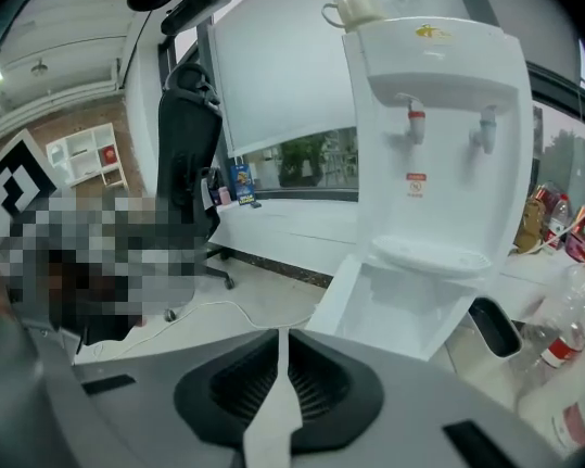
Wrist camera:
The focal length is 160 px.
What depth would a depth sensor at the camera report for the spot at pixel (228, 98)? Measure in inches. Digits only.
41.3
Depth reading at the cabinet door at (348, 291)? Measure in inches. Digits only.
11.0
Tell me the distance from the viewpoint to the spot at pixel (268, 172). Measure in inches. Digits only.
46.9
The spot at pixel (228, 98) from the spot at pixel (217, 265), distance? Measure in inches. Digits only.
51.9
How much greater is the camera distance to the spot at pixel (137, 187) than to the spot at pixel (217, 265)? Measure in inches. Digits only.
31.0
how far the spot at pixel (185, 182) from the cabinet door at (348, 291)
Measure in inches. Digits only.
31.2
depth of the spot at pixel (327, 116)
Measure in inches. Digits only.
31.7
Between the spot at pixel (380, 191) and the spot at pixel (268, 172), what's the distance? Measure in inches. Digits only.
41.1
